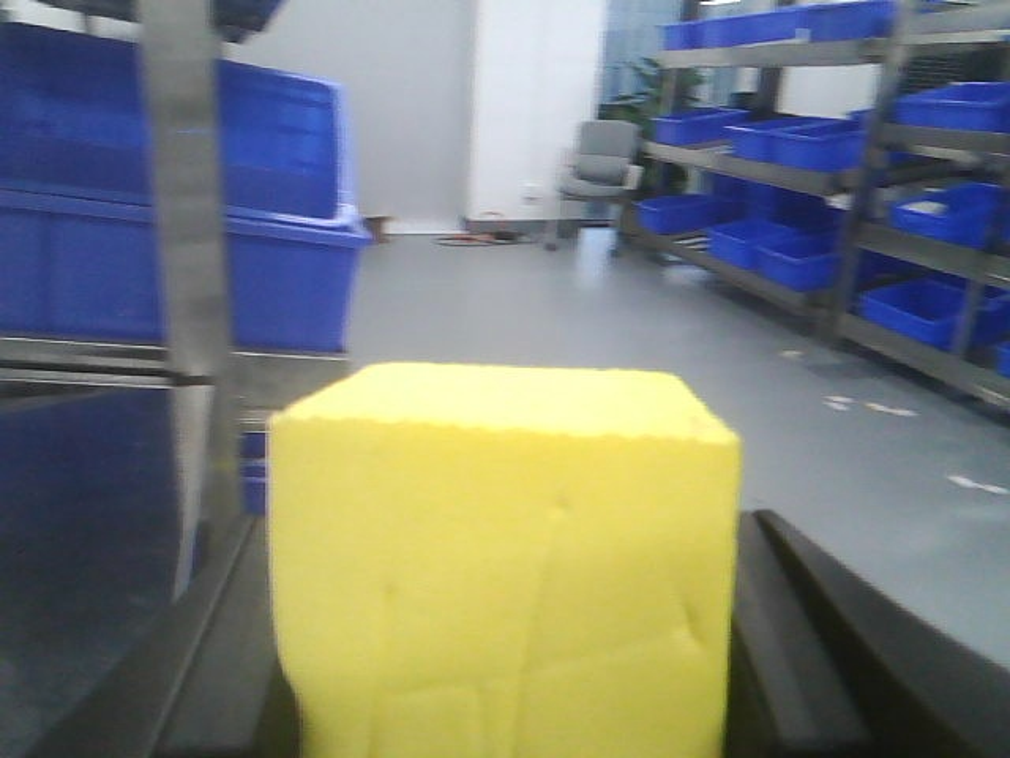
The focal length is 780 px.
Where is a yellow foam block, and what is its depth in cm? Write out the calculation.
Position in the image: (502, 523)
Edges: (270, 559), (736, 559)
Size in pixels = 736 − 270 = 466 px
True size ≈ 4.8 cm
Depth = focal length × true size / size in pixels = 780 × 4.8 / 466 = 8.0 cm
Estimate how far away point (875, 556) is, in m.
2.023
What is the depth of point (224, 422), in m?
0.746
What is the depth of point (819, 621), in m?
0.085
